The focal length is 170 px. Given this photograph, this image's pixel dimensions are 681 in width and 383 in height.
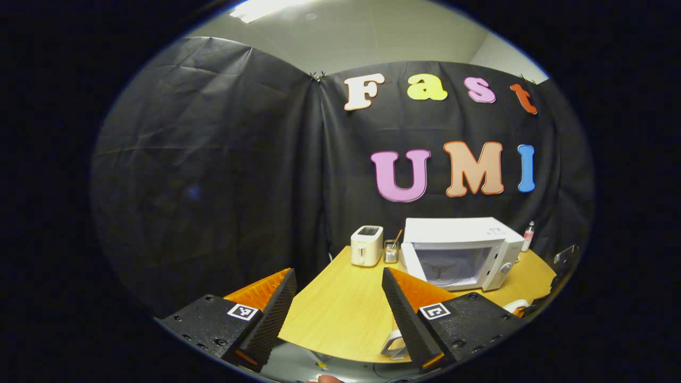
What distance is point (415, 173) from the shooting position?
79.1cm

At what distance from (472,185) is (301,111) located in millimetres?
1015

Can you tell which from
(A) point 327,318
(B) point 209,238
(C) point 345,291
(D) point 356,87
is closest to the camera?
(A) point 327,318

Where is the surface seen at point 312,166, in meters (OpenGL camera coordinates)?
(-0.157, 0.177, -0.920)

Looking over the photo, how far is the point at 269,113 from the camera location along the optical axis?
64.7 centimetres

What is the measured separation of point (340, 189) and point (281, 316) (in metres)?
0.905

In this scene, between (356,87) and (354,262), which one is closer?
(354,262)

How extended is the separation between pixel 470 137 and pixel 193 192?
118.8 centimetres

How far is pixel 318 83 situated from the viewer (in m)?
1.010

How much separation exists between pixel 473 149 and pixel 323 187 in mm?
884

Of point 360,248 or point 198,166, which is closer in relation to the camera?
point 198,166

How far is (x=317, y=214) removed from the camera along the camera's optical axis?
94.2 centimetres

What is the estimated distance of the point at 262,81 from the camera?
0.574m

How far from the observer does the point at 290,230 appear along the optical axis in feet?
2.467

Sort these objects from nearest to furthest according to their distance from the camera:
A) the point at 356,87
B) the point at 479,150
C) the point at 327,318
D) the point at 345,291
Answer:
the point at 327,318 < the point at 345,291 < the point at 479,150 < the point at 356,87

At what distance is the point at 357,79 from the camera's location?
886 mm

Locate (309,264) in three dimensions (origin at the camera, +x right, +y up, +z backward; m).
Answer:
(-0.173, -0.443, -0.869)

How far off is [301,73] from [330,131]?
52.7 centimetres

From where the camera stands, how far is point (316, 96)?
97.8cm

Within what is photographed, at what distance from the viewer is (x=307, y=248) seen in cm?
86.6

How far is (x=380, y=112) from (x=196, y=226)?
41.04 inches

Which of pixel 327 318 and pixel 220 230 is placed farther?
pixel 220 230

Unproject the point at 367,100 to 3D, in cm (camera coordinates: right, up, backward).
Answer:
(16.6, 64.1, -87.5)
